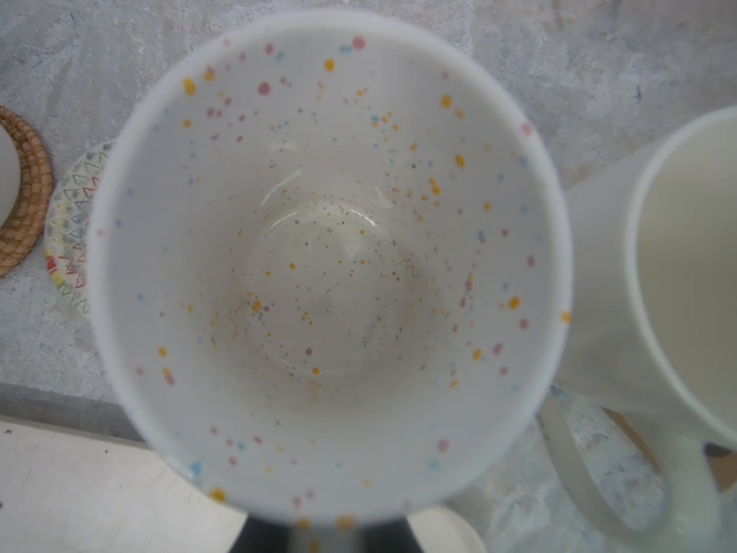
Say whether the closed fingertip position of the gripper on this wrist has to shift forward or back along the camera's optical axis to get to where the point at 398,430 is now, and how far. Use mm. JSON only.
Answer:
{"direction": "back", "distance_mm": 19}

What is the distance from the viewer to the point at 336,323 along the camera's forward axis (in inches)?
5.44

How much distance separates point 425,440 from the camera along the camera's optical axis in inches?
2.66

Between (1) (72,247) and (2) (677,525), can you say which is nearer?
(2) (677,525)

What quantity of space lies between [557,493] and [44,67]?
0.38m

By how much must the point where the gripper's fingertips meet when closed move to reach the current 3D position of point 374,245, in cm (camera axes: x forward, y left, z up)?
(4.9, -1.7, 6.4)

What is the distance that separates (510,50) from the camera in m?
0.21

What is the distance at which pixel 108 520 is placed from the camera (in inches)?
5.50

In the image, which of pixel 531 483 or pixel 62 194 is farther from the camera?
pixel 531 483

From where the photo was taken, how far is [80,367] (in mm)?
147

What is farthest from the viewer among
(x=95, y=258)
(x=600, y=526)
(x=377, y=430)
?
(x=600, y=526)

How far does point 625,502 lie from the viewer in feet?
0.63

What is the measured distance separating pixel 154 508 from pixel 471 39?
12.44 inches

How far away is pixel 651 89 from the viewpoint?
229 millimetres

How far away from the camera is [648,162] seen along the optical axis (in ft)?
0.29

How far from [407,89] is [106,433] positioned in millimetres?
203

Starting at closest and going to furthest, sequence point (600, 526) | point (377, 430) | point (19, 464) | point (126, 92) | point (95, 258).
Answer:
point (95, 258) < point (377, 430) < point (600, 526) < point (19, 464) < point (126, 92)

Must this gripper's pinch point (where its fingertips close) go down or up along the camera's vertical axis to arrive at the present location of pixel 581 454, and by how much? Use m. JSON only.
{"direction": "down", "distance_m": 0.042}

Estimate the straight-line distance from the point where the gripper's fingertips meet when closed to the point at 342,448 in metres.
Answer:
0.03

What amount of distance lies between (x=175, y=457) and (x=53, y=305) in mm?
174

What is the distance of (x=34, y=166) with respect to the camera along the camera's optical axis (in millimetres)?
150

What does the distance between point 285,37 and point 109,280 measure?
5.5cm

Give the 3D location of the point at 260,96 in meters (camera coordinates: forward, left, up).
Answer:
(0.068, 0.025, 0.038)

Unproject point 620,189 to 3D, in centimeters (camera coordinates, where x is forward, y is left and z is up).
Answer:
(9.0, -6.3, 2.1)

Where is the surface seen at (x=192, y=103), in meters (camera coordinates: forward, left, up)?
(0.058, 0.036, 0.033)

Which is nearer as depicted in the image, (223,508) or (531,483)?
(223,508)

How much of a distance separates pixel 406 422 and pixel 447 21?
234mm
